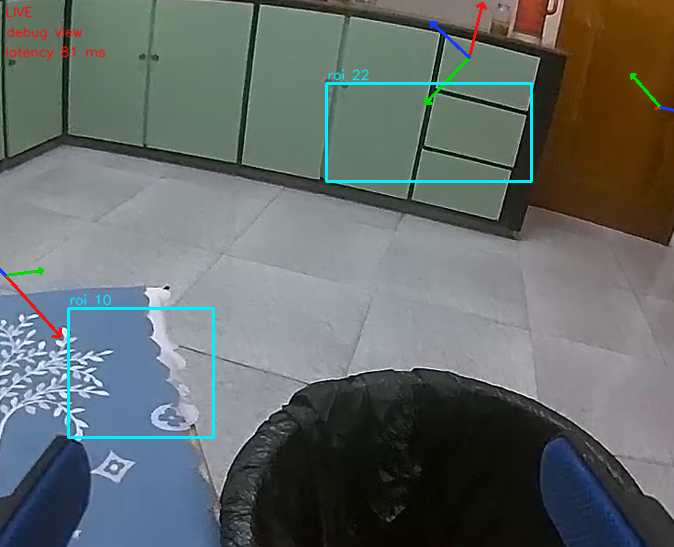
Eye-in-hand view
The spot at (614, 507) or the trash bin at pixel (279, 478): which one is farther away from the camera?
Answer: the trash bin at pixel (279, 478)
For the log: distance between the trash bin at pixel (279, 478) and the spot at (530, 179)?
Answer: about 190.3 cm
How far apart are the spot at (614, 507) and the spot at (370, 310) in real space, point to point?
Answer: about 149.0 cm
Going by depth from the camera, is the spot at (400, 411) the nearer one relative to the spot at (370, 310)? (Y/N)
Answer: Y
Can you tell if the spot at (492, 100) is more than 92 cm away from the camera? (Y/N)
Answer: Y
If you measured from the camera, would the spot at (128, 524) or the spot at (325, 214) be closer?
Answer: the spot at (128, 524)
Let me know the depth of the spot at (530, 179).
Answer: about 204.7 cm
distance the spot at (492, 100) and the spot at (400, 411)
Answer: about 174.2 cm
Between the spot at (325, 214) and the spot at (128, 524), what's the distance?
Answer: about 181.5 cm
